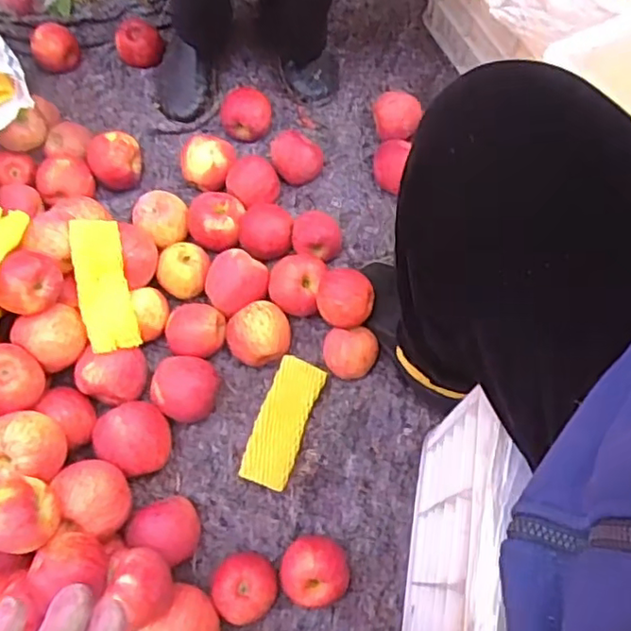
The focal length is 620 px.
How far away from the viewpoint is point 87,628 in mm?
304

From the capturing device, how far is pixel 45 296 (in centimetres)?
68.9

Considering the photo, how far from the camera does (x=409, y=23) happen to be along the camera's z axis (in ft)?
3.145

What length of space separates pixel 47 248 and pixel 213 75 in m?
0.397

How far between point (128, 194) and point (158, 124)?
117mm

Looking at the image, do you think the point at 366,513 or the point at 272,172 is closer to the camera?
the point at 366,513

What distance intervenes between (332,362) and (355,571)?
0.813 ft

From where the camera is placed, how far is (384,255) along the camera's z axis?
835mm

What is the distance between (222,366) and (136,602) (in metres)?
0.290

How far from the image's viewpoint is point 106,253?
724mm

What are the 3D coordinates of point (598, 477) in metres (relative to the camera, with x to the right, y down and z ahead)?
(0.130, 0.075, 0.284)

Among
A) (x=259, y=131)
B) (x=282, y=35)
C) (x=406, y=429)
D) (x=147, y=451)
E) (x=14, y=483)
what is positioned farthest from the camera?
(x=282, y=35)

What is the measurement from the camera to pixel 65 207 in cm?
76.7

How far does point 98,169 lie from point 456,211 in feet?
1.963

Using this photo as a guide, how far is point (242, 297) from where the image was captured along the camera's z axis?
774 millimetres

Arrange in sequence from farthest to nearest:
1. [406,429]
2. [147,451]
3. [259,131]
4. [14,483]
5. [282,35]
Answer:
[282,35] > [259,131] > [406,429] > [147,451] > [14,483]

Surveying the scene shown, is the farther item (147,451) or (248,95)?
(248,95)

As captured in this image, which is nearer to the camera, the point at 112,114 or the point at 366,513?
the point at 366,513

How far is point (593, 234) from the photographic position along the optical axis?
1.280ft

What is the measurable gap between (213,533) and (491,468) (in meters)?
0.384

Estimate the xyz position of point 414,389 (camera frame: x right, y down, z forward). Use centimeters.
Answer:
(12.3, 9.2, 76.8)

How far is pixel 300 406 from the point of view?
74.6cm

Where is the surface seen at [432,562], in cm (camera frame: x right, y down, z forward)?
(11.4, 24.1, 60.3)
